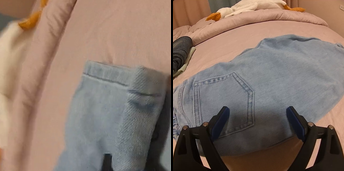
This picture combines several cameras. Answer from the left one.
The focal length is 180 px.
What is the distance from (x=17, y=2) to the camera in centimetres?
123.1

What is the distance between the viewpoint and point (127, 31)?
0.229 metres

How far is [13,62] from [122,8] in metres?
0.584

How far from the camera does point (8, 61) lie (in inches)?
28.58

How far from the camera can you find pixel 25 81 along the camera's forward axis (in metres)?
0.604

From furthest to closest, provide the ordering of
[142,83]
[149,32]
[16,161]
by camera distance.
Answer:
[16,161] → [149,32] → [142,83]

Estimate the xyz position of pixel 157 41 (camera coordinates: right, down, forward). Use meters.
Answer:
(0.070, -0.046, 0.170)

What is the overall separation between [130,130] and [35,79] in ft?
1.702

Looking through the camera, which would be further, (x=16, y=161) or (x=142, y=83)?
(x=16, y=161)

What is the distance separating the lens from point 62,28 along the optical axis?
1.815 feet

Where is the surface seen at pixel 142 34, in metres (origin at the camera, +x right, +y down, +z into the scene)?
(0.062, -0.060, 0.197)

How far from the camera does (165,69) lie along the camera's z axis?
14.9 cm

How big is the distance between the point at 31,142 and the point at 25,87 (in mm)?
195

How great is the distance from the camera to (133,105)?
101mm

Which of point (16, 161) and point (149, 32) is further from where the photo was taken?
point (16, 161)

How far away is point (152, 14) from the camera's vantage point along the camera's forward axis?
0.191 metres

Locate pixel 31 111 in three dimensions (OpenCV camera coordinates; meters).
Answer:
(-0.186, 0.083, 0.599)

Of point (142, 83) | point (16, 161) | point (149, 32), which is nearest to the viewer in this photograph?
point (142, 83)

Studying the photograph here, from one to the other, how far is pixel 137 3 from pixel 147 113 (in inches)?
7.32

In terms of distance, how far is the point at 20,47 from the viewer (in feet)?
2.367

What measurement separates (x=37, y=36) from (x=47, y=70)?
125 millimetres

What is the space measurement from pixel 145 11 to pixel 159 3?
2.3cm
